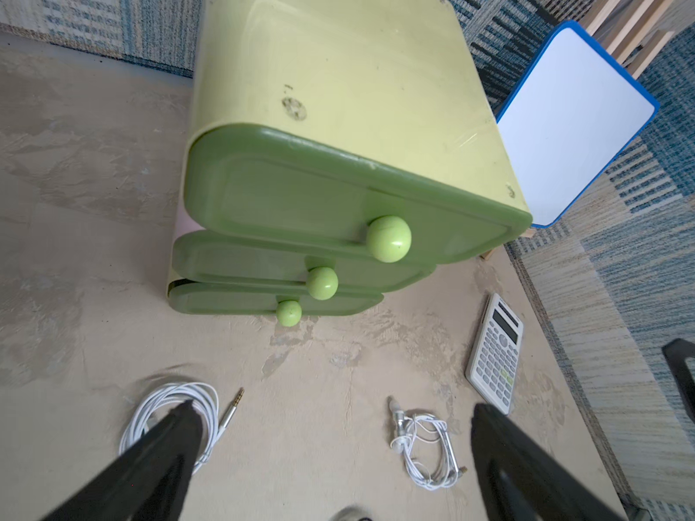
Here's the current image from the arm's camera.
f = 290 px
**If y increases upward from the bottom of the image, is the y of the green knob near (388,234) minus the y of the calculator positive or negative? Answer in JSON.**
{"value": "positive"}

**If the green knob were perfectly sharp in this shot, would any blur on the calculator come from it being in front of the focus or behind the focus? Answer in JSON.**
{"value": "behind the focus"}

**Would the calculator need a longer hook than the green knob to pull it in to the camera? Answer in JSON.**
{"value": "yes"}

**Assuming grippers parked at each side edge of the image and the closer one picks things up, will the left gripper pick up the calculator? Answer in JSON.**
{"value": "no"}

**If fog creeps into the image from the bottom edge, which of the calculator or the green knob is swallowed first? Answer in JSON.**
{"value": "the calculator"}

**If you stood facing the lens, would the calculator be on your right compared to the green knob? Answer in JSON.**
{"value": "no"}

